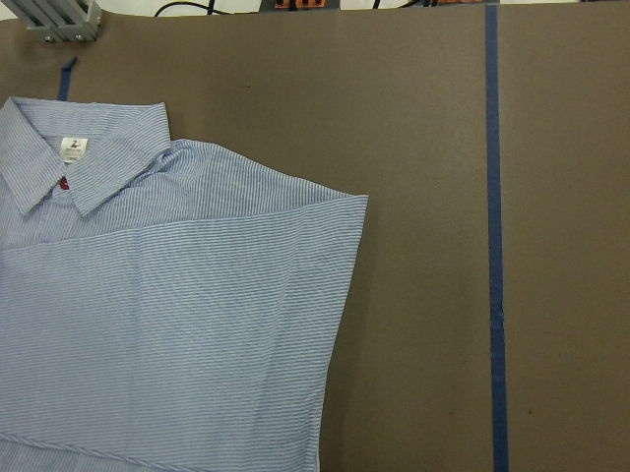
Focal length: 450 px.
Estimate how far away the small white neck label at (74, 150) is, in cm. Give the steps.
True size ≈ 2.4 cm
Edge pixels: (60, 150), (85, 150)
Size in pixels = 85 − 60 = 25 px
Depth = focal length × true size ÷ size in pixels = 450 × 2.4 ÷ 25 = 43.2 cm
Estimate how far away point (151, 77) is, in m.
0.43
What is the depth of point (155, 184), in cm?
40.4
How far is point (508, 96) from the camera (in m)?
0.38
